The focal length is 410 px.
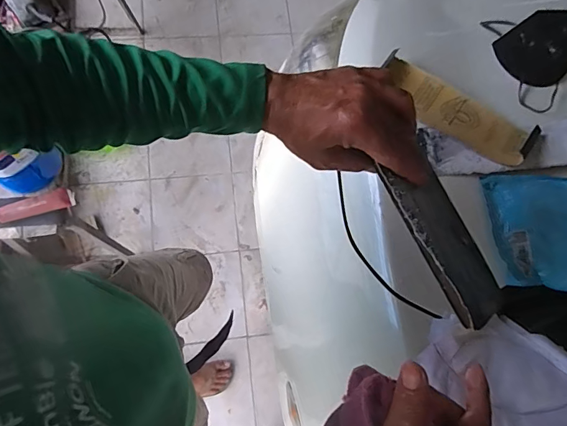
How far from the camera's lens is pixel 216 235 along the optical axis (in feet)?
5.238

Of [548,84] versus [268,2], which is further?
[268,2]

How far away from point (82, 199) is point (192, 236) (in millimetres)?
466

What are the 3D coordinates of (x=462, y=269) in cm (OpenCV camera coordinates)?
(15.9, 5.1, 36.6)

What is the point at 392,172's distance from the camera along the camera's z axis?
0.375 meters

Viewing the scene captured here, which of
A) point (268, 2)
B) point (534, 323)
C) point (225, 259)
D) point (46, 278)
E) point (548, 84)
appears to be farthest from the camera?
point (268, 2)

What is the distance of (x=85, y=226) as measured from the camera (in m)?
1.207

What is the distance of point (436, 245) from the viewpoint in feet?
1.182

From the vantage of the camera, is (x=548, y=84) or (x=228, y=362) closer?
(x=548, y=84)

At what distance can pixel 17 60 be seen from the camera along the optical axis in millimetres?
331

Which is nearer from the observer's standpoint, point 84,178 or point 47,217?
point 47,217

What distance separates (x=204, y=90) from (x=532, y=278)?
0.430 m

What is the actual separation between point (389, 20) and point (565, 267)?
52.6 centimetres

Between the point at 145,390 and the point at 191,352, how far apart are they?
1164 millimetres

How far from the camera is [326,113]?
1.172 feet

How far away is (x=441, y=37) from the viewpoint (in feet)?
2.487

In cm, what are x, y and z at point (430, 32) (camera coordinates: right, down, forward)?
(26.8, -32.7, 76.4)

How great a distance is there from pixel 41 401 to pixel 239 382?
1285 mm

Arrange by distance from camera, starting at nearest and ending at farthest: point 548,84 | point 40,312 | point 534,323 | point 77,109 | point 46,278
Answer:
1. point 40,312
2. point 46,278
3. point 77,109
4. point 534,323
5. point 548,84

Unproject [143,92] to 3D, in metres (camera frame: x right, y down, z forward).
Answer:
(-0.126, -0.107, 0.375)

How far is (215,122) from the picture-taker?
380mm

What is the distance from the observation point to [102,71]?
361mm

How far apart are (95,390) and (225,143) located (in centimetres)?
145.5
